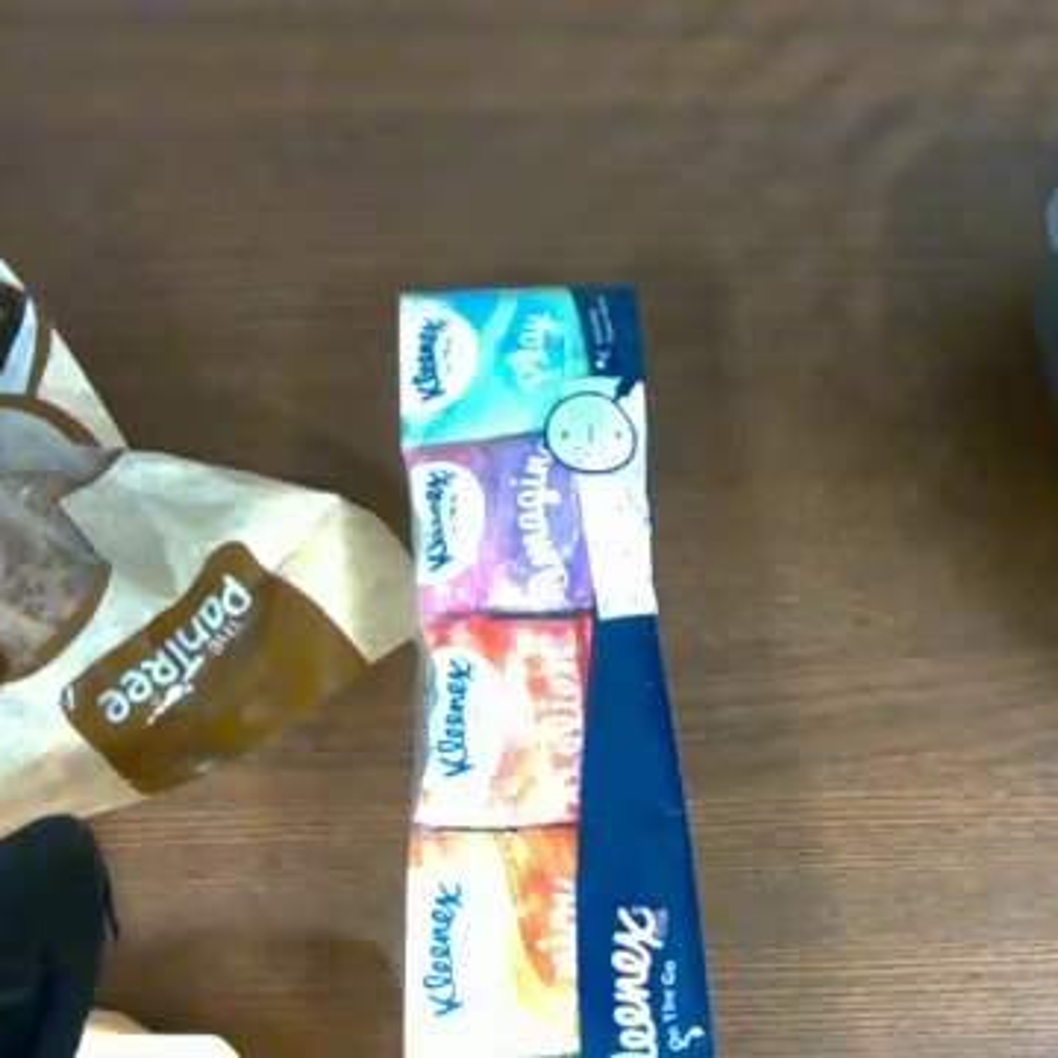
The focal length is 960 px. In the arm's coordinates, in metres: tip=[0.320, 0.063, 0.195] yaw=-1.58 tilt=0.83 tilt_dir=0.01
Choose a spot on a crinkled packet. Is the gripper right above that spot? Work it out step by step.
Crinkled packet: at (556, 930)
Spot straight below the gripper: (614, 892)
Error right in the image ≈ -0.014 m
Error up in the image ≈ -0.008 m
Image right, in the arm's axes = (cos(yaw), sin(yaw)) = (cos(-1.58), sin(-1.58)) = (-0.009, -1.000)
Image up, in the arm's axes = (-sin(yaw), cos(yaw)) = (1.000, -0.009)
Move = error right · image right + error up · image up = -0.014 · (-0.009, -1.000) + (-0.008) · (1.000, -0.009) = (-0.008, 0.014) m
Target = tip + move = (0.320, 0.063) + (-0.008, 0.014) = (0.312, 0.077) m
Length of the move = √((-0.008)² + 0.014²) = 0.016 m
Lined up (within 0.02 m)? 0.016 < 0.02, so yes
